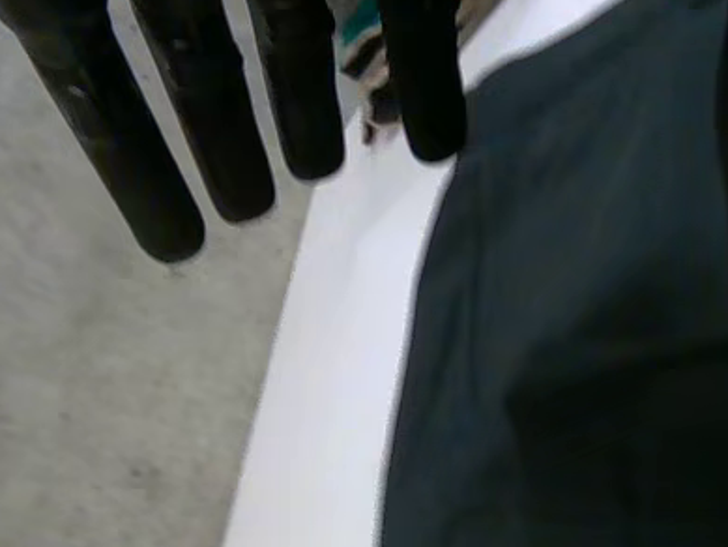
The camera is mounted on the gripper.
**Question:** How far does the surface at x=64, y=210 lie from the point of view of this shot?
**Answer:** The surface at x=64, y=210 sits about 26.3 in away.

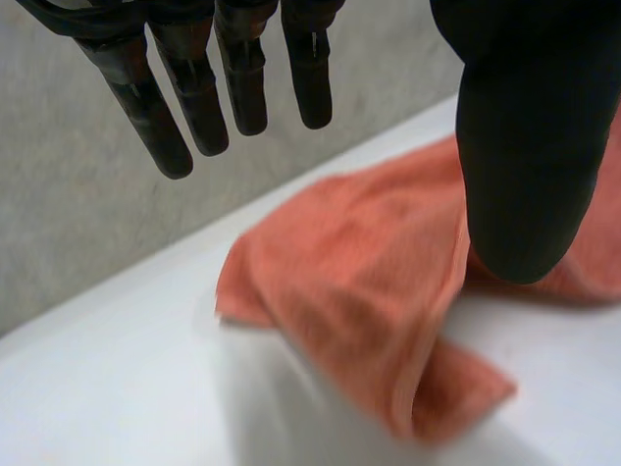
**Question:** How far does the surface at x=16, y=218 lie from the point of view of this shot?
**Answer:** The surface at x=16, y=218 sits about 23.9 in away.

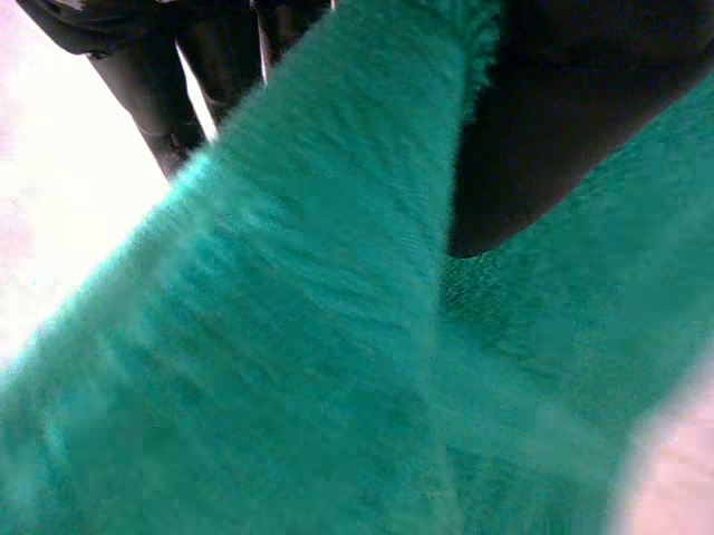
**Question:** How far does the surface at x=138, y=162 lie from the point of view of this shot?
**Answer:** The surface at x=138, y=162 sits about 28.3 in away.

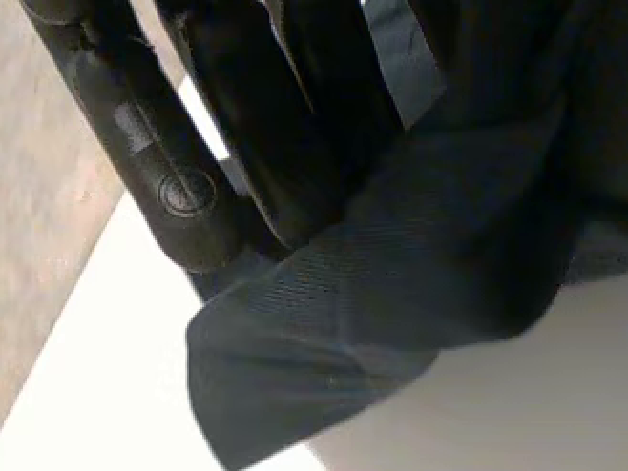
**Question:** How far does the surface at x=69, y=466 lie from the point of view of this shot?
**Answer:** The surface at x=69, y=466 sits about 15.8 in away.

